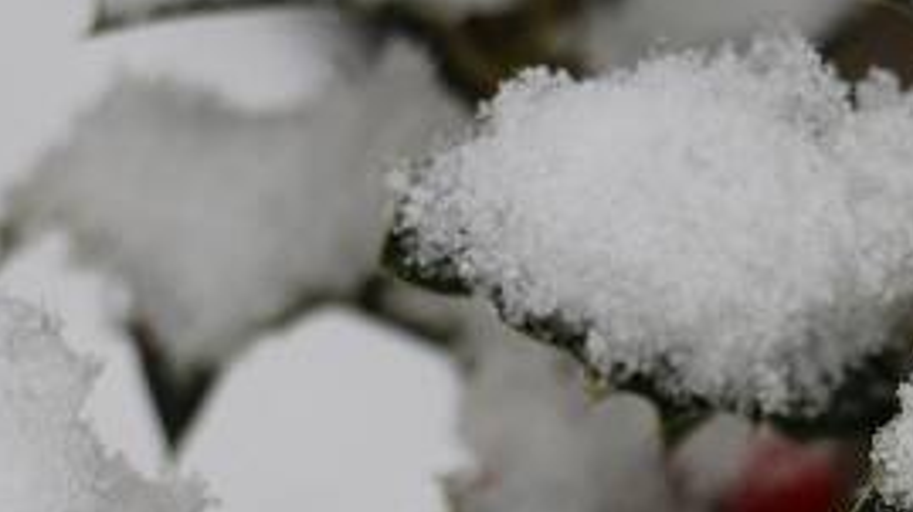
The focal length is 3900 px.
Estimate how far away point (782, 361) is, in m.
0.281
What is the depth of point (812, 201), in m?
0.280
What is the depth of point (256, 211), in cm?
33.3
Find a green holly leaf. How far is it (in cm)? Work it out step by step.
Location: (660, 388)
Edge pixels: (381, 266), (890, 415)
Span in pixels = sqrt((890 - 381)^2 + (415 - 266)^2) = 530 px
Real span: about 3.9 cm
Distance from the camera = focal length * real span / span in pixels = 3900 * 3.9 / 530 = 28.7 cm
